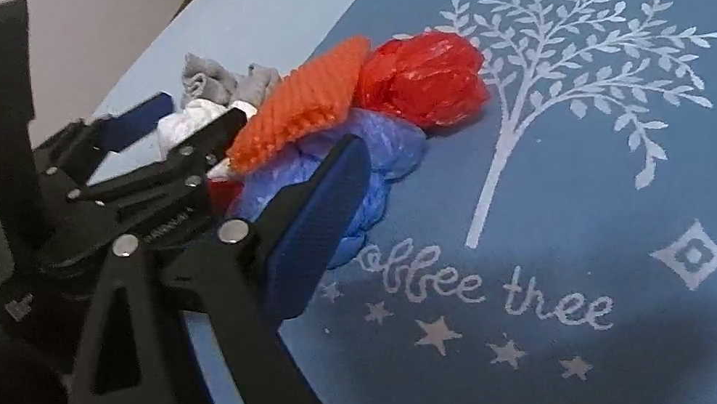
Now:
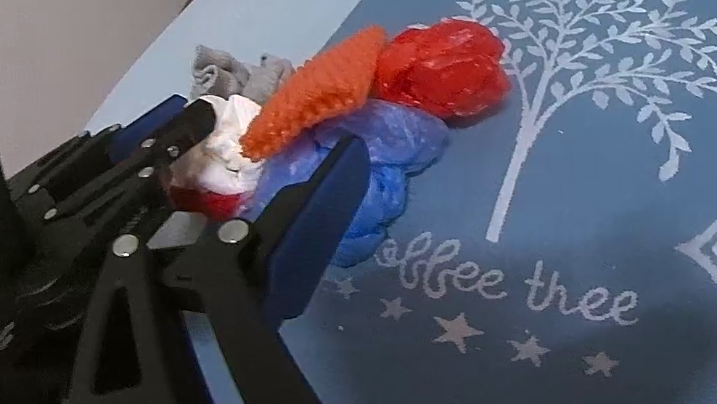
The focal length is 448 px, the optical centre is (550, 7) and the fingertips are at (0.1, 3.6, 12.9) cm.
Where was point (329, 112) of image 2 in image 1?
[312, 127]
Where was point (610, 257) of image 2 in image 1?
[587, 263]
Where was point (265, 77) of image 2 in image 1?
[252, 85]
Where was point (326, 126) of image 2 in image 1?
[309, 139]
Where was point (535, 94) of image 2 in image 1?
[514, 103]
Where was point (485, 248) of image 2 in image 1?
[465, 253]
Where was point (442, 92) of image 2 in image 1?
[422, 102]
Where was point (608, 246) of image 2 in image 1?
[585, 253]
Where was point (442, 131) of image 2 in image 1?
[420, 139]
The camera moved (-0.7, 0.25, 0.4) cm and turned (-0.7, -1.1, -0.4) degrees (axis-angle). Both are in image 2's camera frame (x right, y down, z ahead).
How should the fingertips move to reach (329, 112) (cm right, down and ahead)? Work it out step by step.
In image 1: (312, 127)
Lens distortion: too large to triangulate
Depth by eye ≈ 16.3 cm
Right of the camera ≈ -9.0 cm
Down from the camera ≈ 4.3 cm
Offset = (right, down, depth) - fingertips = (-9.0, 4.3, 16.3) - (0.1, 3.6, 12.9) = (-9.1, 0.7, 3.4) cm
Is that point where the fingertips would close? no
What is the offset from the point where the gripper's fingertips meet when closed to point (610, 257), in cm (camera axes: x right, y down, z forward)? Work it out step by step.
In image 1: (587, 263)
Lens distortion: too large to triangulate
Depth by eye ≈ 16.1 cm
Right of the camera ≈ 2.5 cm
Down from the camera ≈ 10.2 cm
Offset = (right, down, depth) - fingertips = (2.5, 10.2, 16.1) - (0.1, 3.6, 12.9) = (2.4, 6.6, 3.2) cm
Is that point where the fingertips would close? no
